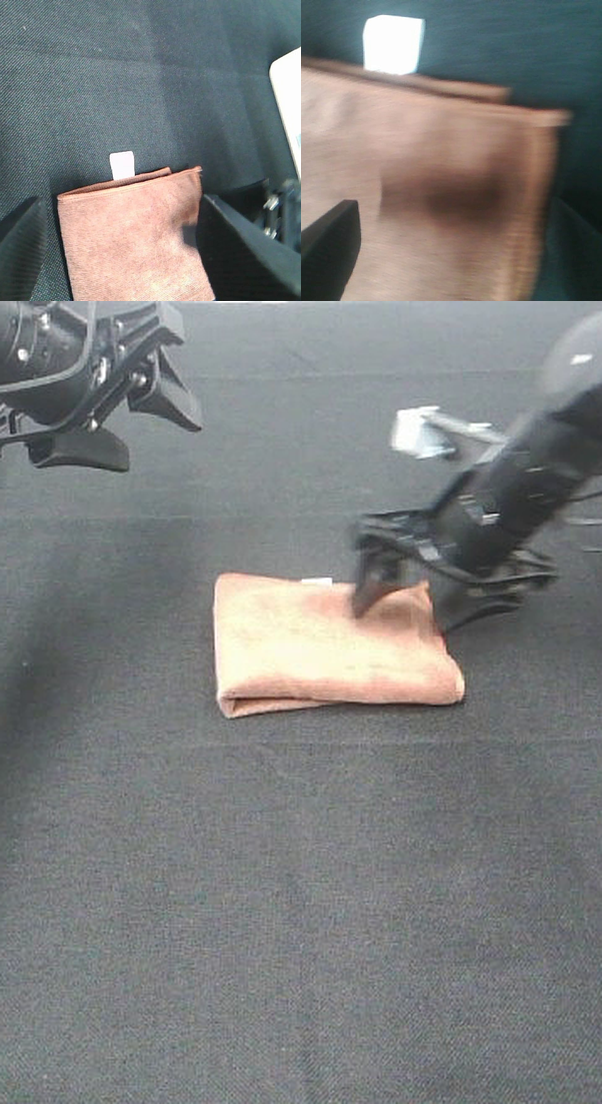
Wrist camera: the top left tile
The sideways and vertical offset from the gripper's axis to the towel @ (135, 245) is 2cm to the right and 13cm down.
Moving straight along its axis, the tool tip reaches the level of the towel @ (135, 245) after 14cm.
